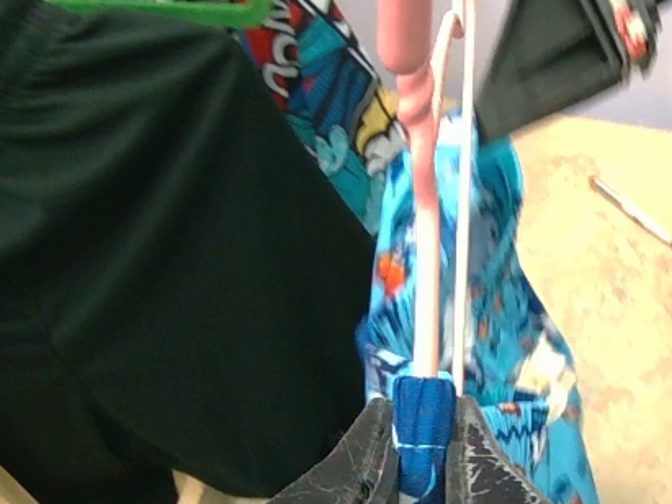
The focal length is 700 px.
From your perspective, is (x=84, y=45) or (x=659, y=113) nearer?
(x=84, y=45)

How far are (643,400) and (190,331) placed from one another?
0.376 meters

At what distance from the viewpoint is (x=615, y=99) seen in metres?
0.846

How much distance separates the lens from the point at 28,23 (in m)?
0.301

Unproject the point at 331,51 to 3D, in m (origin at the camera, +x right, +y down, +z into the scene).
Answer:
(-0.001, -0.135, 0.493)

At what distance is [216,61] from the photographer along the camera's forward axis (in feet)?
1.012

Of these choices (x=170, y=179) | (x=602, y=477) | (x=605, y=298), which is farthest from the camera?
(x=605, y=298)

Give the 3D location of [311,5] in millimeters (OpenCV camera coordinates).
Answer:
(-13, -159, 475)

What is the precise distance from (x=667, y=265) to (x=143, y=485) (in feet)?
1.676

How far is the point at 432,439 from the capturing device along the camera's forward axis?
0.369 feet

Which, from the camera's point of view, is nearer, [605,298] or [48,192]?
[48,192]

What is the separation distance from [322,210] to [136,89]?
11.5 centimetres

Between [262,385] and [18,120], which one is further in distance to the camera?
[262,385]

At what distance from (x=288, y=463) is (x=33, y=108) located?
0.968 ft

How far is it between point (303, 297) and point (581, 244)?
0.397 m

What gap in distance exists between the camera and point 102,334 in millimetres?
407

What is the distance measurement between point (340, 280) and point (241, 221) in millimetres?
82

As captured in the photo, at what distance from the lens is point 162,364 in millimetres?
427

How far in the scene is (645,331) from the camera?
23.74 inches

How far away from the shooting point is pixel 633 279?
0.651 m

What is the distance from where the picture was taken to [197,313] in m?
0.400

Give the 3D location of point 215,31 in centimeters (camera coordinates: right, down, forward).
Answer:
(-4.7, -8.9, 30.5)

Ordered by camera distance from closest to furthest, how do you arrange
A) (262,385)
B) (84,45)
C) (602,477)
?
(84,45), (262,385), (602,477)
